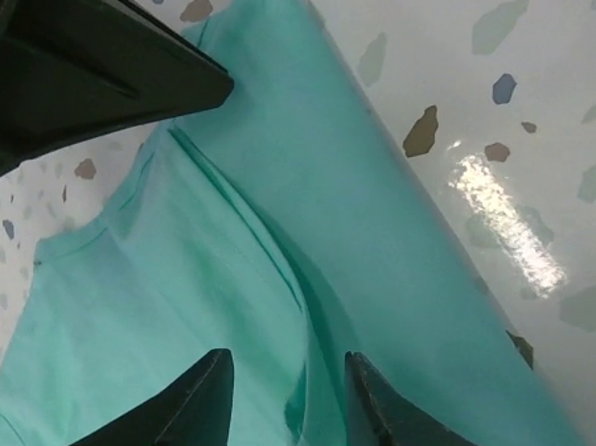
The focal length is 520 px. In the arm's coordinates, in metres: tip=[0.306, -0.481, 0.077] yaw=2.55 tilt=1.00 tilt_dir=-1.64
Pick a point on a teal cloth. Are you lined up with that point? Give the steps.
Teal cloth: at (315, 393)
Going straight down, the gripper lands at: (389, 338)
Gap right in the image ~ -0.015 m
Gap up in the image ~ -0.019 m
Image right, in the arm's axes = (cos(yaw), sin(yaw)) = (cos(2.55), sin(2.55)) = (-0.830, 0.558)
Image up, in the arm's axes = (-sin(yaw), cos(yaw)) = (-0.558, -0.830)
Move = gap right * image right + gap up * image up = -0.015 * (-0.830, 0.558) + (-0.019) * (-0.558, -0.830) = (0.023, 0.007) m
Goal = tip + move = (0.306, -0.481) + (0.023, 0.007) = (0.329, -0.474) m
Length of the move = sqrt(0.023**2 + 0.007**2) = 0.024 m
Lined up (within 0.02 m)? 0.024 >= 0.02, so no
